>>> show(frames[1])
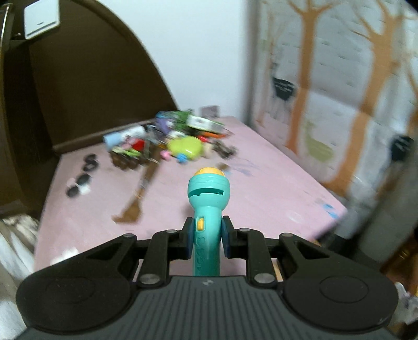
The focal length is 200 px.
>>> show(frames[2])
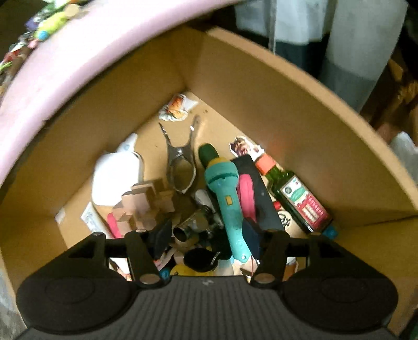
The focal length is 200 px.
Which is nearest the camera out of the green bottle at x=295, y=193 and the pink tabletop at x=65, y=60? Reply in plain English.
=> For the green bottle at x=295, y=193 versus the pink tabletop at x=65, y=60, closer to the camera is the pink tabletop.
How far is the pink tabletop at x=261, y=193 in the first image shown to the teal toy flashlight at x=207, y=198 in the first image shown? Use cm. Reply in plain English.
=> As the crow flies, the pink tabletop at x=261, y=193 in the first image shown to the teal toy flashlight at x=207, y=198 in the first image shown is 16.2cm.
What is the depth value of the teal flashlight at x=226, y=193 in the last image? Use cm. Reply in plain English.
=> The range from the camera to the teal flashlight at x=226, y=193 in the last image is 20.2cm.
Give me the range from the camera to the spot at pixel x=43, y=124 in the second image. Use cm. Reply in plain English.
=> The estimated depth of the spot at pixel x=43, y=124 in the second image from the camera is 9.8cm.
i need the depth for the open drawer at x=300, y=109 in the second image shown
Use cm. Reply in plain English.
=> The camera sees the open drawer at x=300, y=109 in the second image shown at a depth of 14.0cm.
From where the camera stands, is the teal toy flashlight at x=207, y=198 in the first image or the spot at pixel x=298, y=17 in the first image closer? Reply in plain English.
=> Measured from the camera, the closer of the teal toy flashlight at x=207, y=198 in the first image and the spot at pixel x=298, y=17 in the first image is the teal toy flashlight at x=207, y=198 in the first image.
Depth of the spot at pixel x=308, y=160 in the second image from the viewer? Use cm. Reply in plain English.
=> Relative to the camera, the spot at pixel x=308, y=160 in the second image sits at a depth of 18.1cm.
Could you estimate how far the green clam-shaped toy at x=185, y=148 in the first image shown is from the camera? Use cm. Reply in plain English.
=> From the lens, the green clam-shaped toy at x=185, y=148 in the first image shown is about 34.9cm away.
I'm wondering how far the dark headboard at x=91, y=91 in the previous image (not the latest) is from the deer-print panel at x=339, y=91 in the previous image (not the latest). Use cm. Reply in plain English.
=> The distance separating the deer-print panel at x=339, y=91 in the previous image (not the latest) and the dark headboard at x=91, y=91 in the previous image (not the latest) is roughly 46.1cm.
